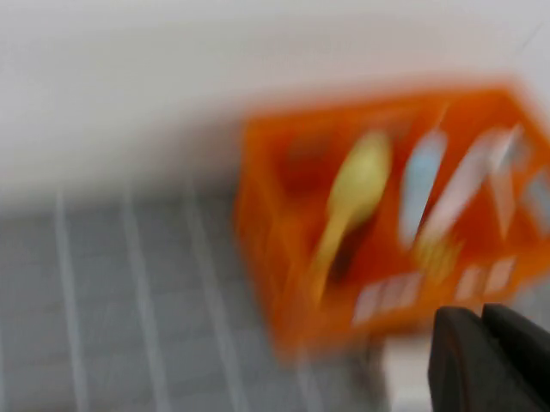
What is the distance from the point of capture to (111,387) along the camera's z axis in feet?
1.14

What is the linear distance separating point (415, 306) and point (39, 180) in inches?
11.93

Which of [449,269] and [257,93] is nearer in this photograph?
[449,269]

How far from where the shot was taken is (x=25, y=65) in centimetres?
33.1

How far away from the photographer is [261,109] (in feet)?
1.39

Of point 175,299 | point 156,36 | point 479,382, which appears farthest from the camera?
point 175,299

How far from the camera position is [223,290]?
0.39 m

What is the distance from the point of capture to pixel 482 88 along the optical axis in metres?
0.42

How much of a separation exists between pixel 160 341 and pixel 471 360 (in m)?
0.31

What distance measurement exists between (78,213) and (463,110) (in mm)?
316

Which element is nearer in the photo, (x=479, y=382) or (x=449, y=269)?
(x=479, y=382)

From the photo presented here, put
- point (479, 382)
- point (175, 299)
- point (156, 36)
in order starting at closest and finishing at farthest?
point (479, 382), point (156, 36), point (175, 299)

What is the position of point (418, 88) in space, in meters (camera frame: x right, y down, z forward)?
(0.115, -0.097, 0.410)

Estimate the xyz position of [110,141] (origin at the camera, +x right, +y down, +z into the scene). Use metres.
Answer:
(-0.131, -0.058, 0.422)

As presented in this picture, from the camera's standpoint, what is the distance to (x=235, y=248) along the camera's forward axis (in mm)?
411

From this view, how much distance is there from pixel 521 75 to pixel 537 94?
0.04 m

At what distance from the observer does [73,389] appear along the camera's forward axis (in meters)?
0.34

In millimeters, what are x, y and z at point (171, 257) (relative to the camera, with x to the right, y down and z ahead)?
(-77, 34, 398)

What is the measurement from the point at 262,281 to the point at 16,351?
173 mm

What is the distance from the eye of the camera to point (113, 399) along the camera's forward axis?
34.5 cm

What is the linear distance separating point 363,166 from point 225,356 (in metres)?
0.17

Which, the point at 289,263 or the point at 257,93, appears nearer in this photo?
the point at 289,263

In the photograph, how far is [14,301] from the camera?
14.33 inches
